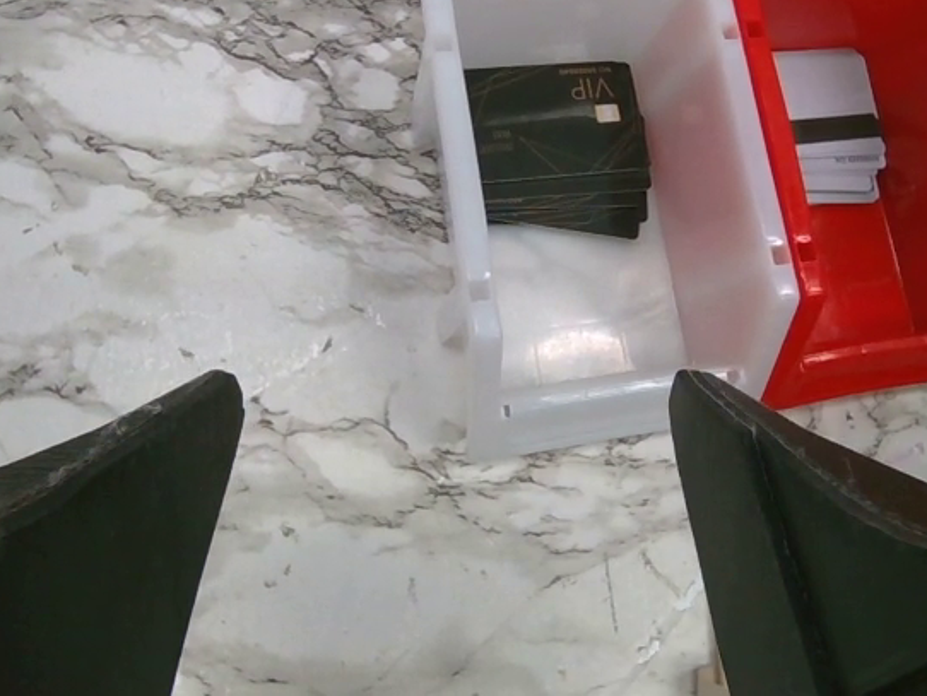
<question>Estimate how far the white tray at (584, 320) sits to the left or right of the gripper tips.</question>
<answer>4.8 centimeters to the right.</answer>
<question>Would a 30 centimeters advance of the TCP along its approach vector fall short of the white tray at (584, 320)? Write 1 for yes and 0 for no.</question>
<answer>0</answer>
